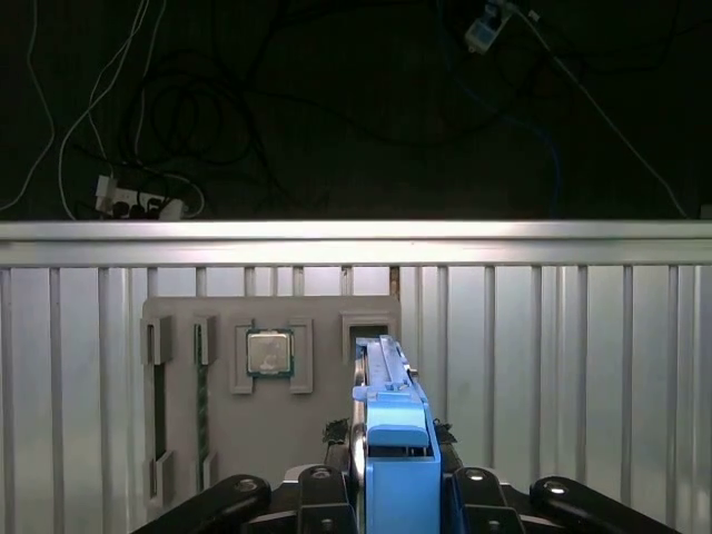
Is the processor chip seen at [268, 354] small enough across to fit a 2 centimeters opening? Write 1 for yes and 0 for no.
0
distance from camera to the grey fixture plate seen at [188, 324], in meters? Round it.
~0.34 meters
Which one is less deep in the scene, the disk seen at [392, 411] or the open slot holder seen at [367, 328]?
the disk
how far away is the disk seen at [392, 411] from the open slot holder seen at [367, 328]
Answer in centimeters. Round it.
~21 centimeters
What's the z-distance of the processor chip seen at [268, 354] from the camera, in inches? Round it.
~13 inches
